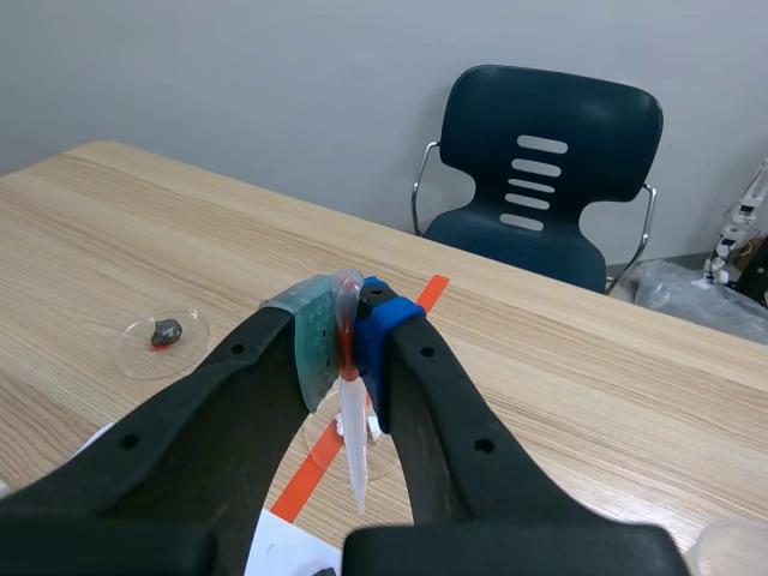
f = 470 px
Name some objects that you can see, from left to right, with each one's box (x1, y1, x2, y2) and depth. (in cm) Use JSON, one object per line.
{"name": "white paper sheet", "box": [76, 424, 341, 576], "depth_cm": 33.0}
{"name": "clear petri dish", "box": [112, 308, 210, 380], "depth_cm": 45.8}
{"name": "black rock", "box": [151, 319, 182, 347], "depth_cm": 45.8}
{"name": "red tape strip", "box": [270, 275, 449, 523], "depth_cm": 37.3}
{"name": "clear petri dish", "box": [302, 385, 400, 484], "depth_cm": 38.4}
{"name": "dark blue chair", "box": [412, 65, 662, 293], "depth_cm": 103.3}
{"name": "clear plastic bag", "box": [631, 260, 768, 344], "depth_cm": 148.8}

